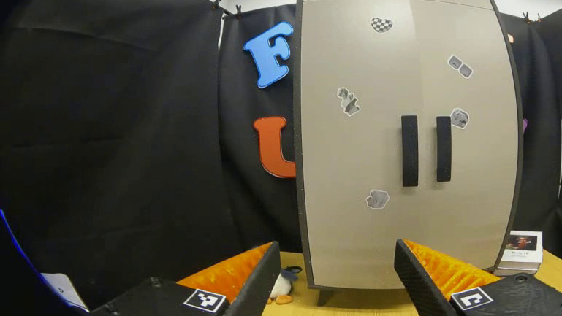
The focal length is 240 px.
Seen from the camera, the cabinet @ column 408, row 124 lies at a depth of 15 in.
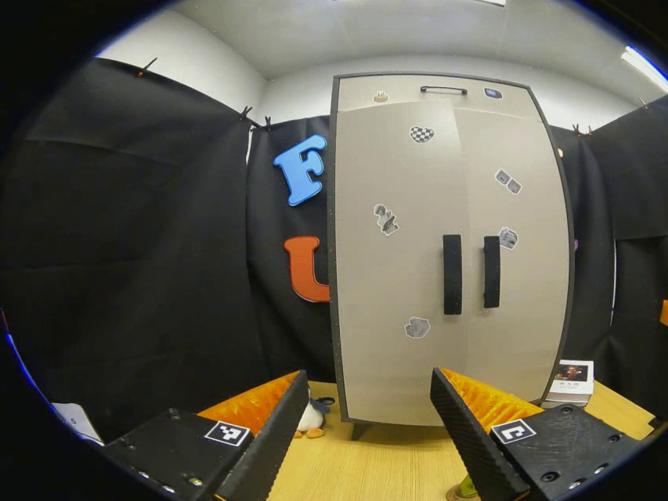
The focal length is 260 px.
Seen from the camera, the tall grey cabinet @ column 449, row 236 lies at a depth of 16 in.
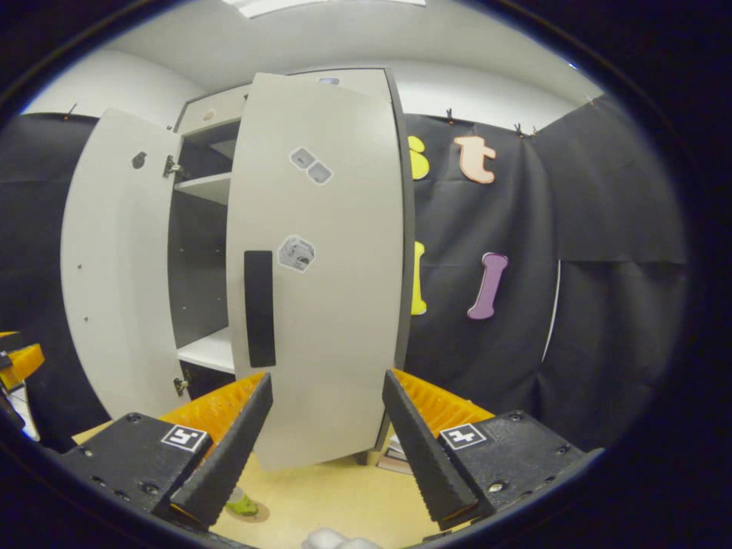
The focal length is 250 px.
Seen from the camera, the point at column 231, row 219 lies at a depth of 10 in.
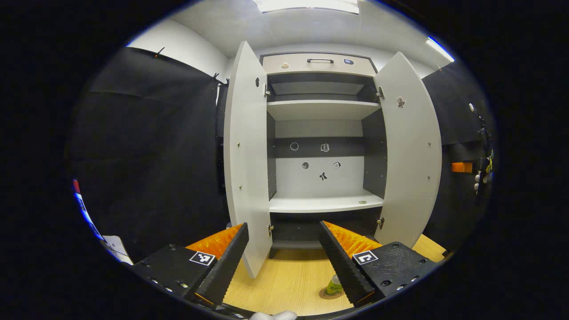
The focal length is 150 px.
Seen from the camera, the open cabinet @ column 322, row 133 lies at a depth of 29 in.
